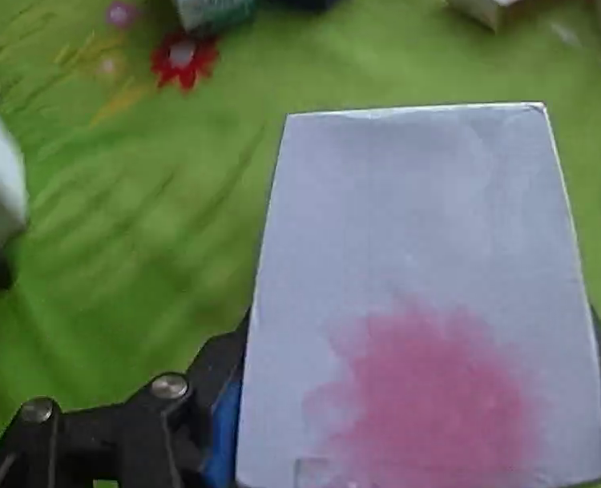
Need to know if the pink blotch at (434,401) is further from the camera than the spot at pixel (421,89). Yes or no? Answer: No.
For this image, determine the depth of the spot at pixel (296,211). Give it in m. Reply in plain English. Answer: The estimated depth of the spot at pixel (296,211) from the camera is 0.10 m.
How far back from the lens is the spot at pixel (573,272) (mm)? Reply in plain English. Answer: The distance from the camera to the spot at pixel (573,272) is 82 mm.
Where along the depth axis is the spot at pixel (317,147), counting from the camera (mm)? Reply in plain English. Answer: From the lens, the spot at pixel (317,147) is about 110 mm away.
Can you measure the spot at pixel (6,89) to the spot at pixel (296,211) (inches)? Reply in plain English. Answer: Between the spot at pixel (6,89) and the spot at pixel (296,211), the distance is 7 in.
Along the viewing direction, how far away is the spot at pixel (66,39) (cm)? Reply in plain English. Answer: Along the camera's viewing axis, the spot at pixel (66,39) is 21 cm out.
